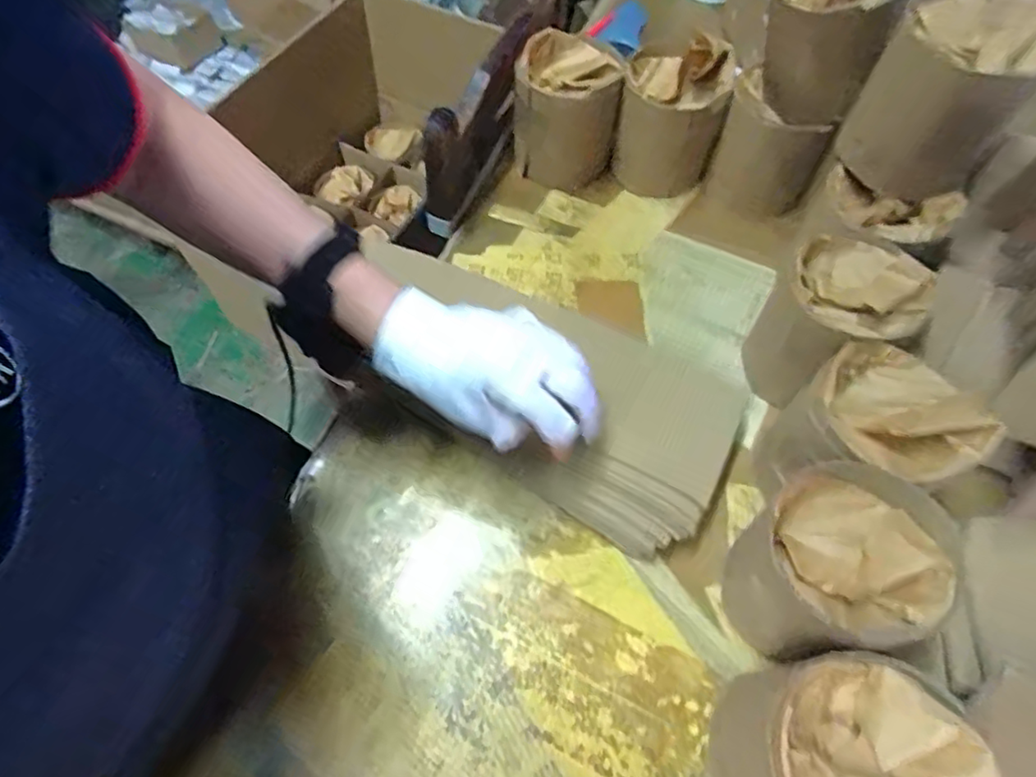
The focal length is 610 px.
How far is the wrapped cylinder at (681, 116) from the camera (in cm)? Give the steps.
Opposite edges: (699, 35), (668, 199)
Real size ≈ 17.8 cm
Apparent size = √((699 - 668)² + (199 - 35)²) = 167 px
Depth = focal length × real size / apparent size = 610 × 17.8 / 167 = 65.0 cm
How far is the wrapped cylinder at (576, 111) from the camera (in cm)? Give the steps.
Opposite edges: (568, 34), (568, 194)
Real size ≈ 17.4 cm
Apparent size = 194 - 34 = 160 px
Depth = focal length × real size / apparent size = 610 × 17.4 / 160 = 66.3 cm
